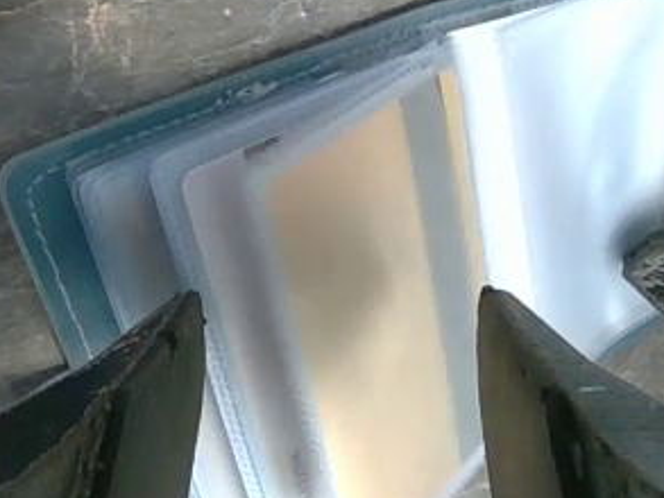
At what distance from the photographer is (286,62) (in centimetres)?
15.8

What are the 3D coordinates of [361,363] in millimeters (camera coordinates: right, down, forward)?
(6, 21, 169)

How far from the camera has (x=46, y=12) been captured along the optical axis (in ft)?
0.451

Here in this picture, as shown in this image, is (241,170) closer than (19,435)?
No

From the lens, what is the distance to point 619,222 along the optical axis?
0.685 feet

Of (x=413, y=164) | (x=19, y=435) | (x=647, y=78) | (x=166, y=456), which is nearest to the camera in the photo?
(x=19, y=435)

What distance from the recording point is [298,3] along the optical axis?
0.516 ft

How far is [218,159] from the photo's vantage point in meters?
0.144

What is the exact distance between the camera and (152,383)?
11.1cm

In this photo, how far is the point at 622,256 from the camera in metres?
0.215

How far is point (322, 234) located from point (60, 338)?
0.050m

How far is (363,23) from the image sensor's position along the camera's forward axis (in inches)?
6.51

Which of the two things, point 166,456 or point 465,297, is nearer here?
point 166,456

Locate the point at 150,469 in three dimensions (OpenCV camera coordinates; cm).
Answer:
(-2.1, 2.6, 10.7)

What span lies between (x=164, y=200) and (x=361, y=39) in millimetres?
49

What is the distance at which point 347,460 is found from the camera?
173 millimetres

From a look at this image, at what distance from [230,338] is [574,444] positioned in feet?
0.264

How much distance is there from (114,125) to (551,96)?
0.089m

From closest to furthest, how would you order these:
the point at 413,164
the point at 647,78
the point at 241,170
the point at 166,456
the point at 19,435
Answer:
the point at 19,435
the point at 166,456
the point at 241,170
the point at 413,164
the point at 647,78

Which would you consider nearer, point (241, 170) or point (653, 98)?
point (241, 170)

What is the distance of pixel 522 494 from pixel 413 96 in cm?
7.9

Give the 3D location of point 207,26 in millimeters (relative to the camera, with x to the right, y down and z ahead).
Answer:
(-21, -38, 151)

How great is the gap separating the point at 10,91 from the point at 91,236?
27mm
